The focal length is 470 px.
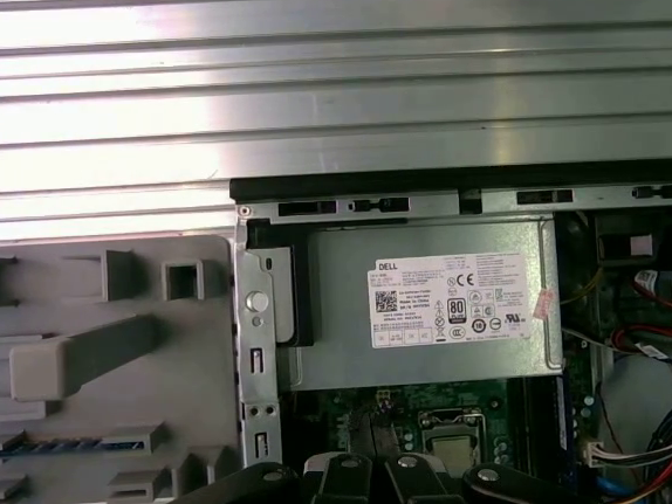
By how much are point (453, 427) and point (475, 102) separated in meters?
0.27

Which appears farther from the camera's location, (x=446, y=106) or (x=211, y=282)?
(x=446, y=106)

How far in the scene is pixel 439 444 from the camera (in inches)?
14.02

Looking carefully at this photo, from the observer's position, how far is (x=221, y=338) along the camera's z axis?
375 mm

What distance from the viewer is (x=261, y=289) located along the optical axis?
0.21 meters

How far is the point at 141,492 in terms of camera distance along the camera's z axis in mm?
351

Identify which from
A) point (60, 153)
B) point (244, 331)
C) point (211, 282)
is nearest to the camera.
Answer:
point (244, 331)

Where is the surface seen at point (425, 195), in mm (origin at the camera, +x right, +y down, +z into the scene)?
(42, -26, 215)

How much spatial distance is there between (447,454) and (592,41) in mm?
363

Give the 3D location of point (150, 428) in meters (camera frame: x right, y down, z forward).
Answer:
(-0.145, 0.139, 0.362)

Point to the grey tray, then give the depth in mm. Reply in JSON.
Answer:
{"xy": [143, 303], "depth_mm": 373}

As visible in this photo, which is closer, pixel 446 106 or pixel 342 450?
pixel 342 450

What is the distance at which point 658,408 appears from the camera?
37.3 cm

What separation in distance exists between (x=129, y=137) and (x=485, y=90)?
0.30 m

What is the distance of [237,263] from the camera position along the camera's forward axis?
0.689 feet

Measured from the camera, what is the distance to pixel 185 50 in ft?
1.26

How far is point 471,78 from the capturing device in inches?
15.24

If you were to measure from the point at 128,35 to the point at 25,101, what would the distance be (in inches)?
3.98
